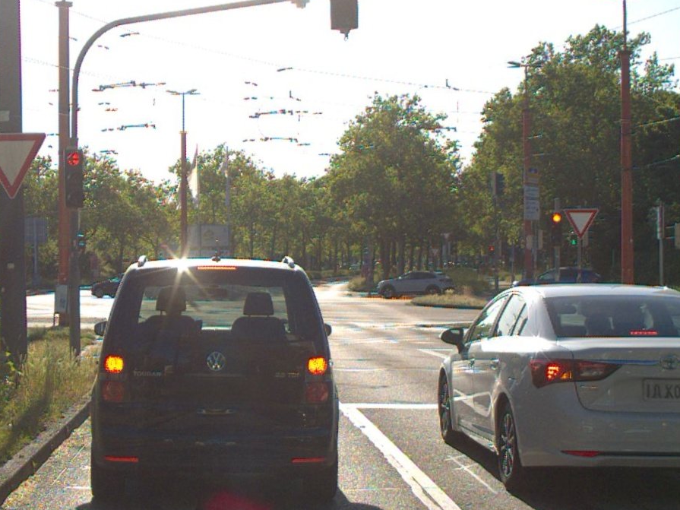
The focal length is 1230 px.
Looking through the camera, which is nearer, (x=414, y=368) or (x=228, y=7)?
(x=228, y=7)

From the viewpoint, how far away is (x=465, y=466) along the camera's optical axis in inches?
398

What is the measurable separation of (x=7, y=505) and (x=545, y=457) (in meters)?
3.67

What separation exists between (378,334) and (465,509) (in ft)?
84.9

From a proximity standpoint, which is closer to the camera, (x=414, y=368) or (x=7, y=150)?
(x=7, y=150)

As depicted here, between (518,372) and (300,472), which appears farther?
(518,372)

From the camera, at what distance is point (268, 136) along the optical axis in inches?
1452

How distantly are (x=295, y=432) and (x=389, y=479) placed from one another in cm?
175

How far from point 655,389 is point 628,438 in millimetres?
380

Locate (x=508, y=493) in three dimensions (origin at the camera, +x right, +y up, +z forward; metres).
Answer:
(1.20, -1.62, 8.86)

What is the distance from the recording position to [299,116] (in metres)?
36.6

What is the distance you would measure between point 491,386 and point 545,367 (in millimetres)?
1221

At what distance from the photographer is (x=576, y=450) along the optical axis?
27.4 feet

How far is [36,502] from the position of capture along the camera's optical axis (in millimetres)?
8283

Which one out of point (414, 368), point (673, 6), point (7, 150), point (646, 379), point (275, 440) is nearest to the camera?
point (275, 440)

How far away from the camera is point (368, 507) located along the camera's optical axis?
8.25 meters

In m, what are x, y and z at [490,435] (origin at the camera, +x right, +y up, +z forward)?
(1.22, -1.41, 10.19)

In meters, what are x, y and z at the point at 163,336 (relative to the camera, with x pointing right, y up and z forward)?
(-1.15, -0.51, 7.96)

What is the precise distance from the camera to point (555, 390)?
8.52 meters

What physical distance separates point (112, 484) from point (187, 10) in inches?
421

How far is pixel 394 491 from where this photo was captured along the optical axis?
29.1 feet

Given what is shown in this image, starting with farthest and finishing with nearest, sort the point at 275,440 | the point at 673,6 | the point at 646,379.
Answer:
1. the point at 673,6
2. the point at 646,379
3. the point at 275,440

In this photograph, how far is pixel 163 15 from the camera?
1764cm
